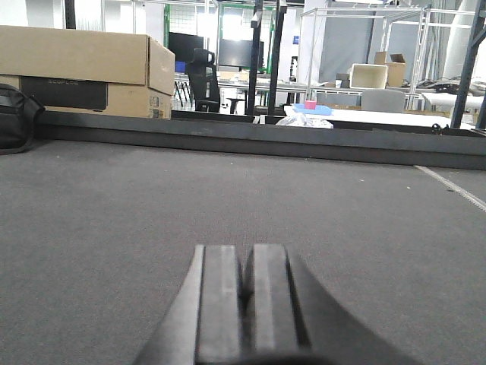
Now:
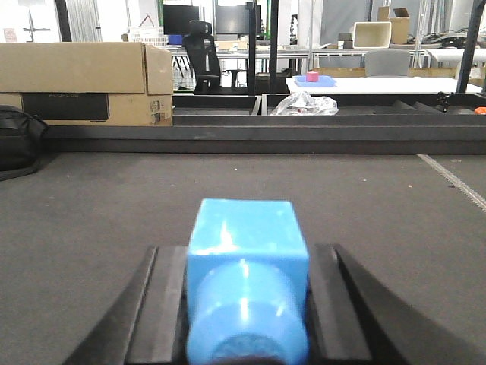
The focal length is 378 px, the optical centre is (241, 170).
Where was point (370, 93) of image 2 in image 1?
[366, 121]
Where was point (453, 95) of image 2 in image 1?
[448, 128]
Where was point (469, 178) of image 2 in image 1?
[468, 186]
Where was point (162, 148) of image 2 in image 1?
[157, 142]
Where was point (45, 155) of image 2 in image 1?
[36, 140]
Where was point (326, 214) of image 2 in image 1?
[323, 203]
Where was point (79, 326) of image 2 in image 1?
[52, 274]
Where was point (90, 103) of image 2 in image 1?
[89, 91]
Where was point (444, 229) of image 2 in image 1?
[445, 222]
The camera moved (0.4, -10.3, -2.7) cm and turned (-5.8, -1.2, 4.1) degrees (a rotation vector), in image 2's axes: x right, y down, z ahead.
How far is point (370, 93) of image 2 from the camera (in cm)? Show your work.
Match in image 1: (366, 121)
Lens distortion: small
With the camera's turn undone = (366, 121) rotated by (5.8, 1.2, -4.1) degrees = (372, 72)
Shift in y = 72 - 93 = -21 px
Pixels from centre = 72 - 170 = -98 px
Depth = (focal length * move down - pixels from centre * move ahead) / shift = (378 * (-10.3) - (-98) * (-2.7)) / (-21) = (-3893.4 - 264.6) / (-21) = -4158 / (-21) = 198.0 cm
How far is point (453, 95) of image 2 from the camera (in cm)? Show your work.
Match in image 1: (448, 128)
Lens distortion: small
With the camera's turn undone = (448, 128) rotated by (5.8, 1.2, -4.1) degrees = (457, 72)
Shift in y = 72 - 95 = -23 px
Pixels from centre = 72 - 170 = -98 px
Depth = (focal length * move down - pixels from centre * move ahead) / shift = (378 * (-10.3) - (-98) * (-2.7)) / (-23) = (-3893.4 - 264.6) / (-23) = -4158 / (-23) = 180.8 cm
